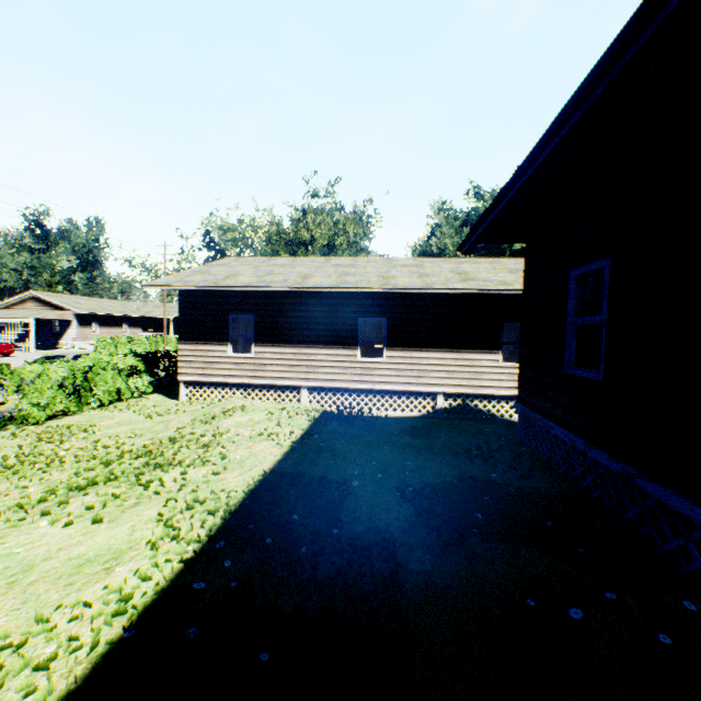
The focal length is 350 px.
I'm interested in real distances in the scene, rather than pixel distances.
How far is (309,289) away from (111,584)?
9.68 m

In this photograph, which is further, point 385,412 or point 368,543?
point 385,412

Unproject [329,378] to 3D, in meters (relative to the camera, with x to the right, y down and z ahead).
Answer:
(-0.80, 1.04, 13.11)

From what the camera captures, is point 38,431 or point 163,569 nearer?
point 163,569

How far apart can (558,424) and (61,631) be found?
21.0 feet

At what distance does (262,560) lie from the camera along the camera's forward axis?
3.30 m

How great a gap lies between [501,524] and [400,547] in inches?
53.4

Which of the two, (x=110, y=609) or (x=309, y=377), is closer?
(x=110, y=609)

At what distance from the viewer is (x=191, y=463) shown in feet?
18.0

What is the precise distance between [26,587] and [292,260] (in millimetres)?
16043

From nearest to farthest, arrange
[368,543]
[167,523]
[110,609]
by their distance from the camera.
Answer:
[110,609] < [368,543] < [167,523]

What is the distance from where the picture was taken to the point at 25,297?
40844 mm

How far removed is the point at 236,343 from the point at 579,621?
1767cm

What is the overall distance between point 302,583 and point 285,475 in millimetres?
2288

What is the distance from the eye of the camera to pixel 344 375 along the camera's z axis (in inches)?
513

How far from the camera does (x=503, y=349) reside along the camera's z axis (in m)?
21.9

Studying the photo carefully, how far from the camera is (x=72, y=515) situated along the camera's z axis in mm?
4129

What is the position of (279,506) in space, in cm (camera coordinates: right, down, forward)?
(-89, 196, 439)

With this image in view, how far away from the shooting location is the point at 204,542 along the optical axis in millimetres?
3646

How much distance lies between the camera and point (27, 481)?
5938 millimetres

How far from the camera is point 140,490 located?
4.80 metres

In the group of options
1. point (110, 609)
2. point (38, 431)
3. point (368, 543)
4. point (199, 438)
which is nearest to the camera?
point (110, 609)

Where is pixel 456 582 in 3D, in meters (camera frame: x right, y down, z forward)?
(0.95, 2.09, 3.16)
